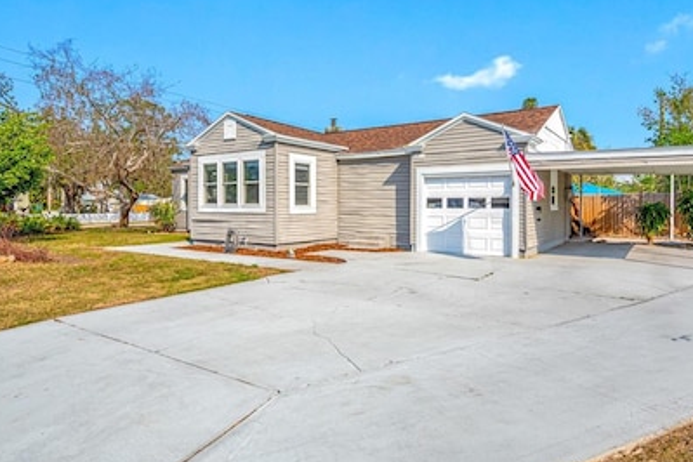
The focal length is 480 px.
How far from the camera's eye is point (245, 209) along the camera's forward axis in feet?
46.7

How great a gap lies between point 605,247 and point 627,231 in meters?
5.12

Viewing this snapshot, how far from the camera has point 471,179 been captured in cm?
1253

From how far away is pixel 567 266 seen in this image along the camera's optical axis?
1043cm

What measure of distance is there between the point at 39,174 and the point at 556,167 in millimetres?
16139

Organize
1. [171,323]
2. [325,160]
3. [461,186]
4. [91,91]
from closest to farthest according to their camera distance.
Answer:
[171,323] < [461,186] < [325,160] < [91,91]

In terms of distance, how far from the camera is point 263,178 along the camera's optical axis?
45.0ft

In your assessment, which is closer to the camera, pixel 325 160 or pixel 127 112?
pixel 325 160

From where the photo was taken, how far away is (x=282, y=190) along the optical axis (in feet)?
44.5

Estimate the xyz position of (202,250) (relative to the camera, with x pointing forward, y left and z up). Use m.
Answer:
(14.47, 4.30, -0.56)

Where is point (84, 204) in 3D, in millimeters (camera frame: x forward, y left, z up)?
(45079, 24334, 2640)

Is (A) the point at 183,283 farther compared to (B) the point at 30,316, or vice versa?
(A) the point at 183,283

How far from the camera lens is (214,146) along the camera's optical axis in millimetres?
15002

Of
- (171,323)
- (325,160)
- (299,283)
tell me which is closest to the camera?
(171,323)

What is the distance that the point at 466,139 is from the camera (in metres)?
12.4

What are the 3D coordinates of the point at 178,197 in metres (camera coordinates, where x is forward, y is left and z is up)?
(22.34, 7.80, 1.64)

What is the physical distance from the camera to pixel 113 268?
11.1 metres

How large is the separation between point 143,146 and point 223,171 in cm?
1314

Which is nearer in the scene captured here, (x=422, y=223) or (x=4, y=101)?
(x=422, y=223)

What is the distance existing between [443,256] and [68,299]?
836cm

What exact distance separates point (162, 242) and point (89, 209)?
97.0 ft

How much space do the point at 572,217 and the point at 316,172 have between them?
33.9ft

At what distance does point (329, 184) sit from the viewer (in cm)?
1522
